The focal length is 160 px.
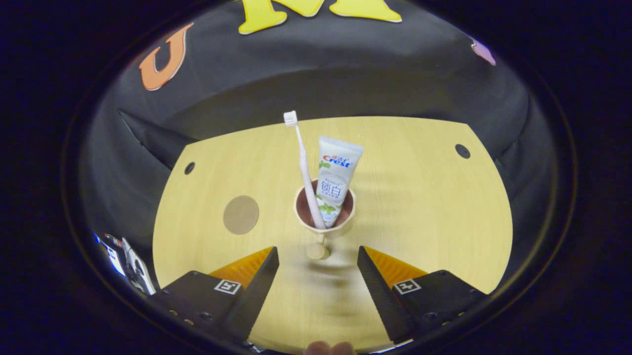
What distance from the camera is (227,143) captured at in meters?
0.421

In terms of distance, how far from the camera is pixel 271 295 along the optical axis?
0.209m

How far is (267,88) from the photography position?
325 mm

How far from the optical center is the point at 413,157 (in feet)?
0.968

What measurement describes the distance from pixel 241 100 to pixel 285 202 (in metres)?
0.359

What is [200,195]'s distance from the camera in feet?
1.132

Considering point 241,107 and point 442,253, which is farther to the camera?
point 241,107

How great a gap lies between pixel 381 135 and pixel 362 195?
0.189m

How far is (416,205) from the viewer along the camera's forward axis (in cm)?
24.5

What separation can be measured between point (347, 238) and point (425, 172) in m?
0.220

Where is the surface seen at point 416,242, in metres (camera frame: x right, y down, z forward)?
(0.169, 0.091, 0.215)

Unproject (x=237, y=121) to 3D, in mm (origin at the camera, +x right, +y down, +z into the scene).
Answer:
(-241, -263, 437)

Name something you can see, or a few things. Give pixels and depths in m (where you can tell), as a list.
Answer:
- round brown coaster [241, 214]: 0.296 m
- wooden desktop [424, 206]: 0.240 m
- tan cup [340, 227]
- pale pink toothbrush [302, 162]
- white toothpaste tube [333, 180]

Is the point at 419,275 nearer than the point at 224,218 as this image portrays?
Yes

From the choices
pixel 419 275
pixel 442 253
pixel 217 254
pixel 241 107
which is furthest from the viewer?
pixel 241 107

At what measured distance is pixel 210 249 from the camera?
0.886ft

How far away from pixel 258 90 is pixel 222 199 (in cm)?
32.8

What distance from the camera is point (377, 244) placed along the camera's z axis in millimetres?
227
